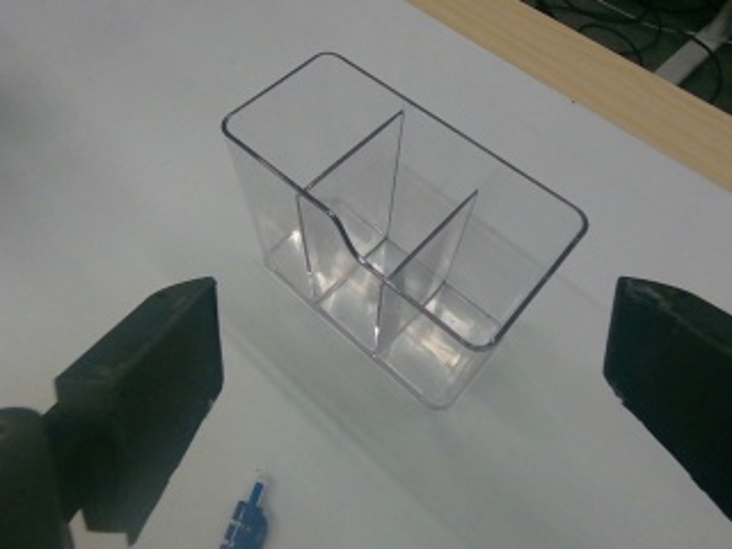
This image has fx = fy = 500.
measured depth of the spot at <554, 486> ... 22.4 cm
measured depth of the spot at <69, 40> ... 36.2 cm
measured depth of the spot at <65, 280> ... 26.9 cm
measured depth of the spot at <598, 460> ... 23.0 cm
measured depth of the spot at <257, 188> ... 19.4 cm
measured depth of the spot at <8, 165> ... 30.5 cm
